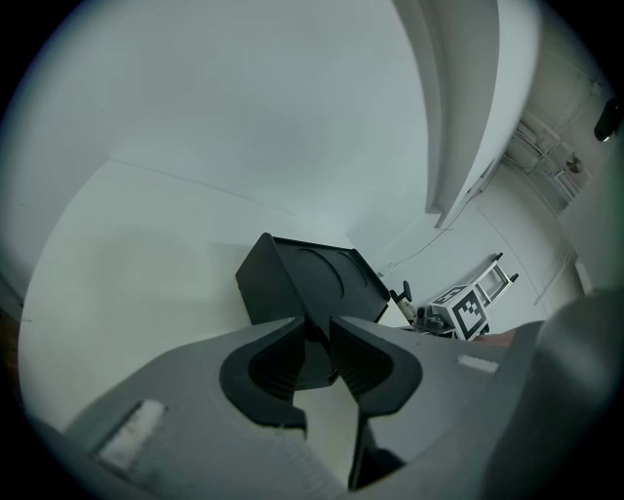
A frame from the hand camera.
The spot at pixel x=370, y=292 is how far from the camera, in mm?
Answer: 190 mm
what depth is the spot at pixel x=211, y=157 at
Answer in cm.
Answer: 20.1 cm
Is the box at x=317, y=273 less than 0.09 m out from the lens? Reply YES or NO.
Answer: NO
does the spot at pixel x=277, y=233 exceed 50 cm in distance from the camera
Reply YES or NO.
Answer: NO
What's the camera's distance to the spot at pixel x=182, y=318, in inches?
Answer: 3.7 in
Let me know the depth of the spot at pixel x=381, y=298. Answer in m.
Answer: 0.204 m
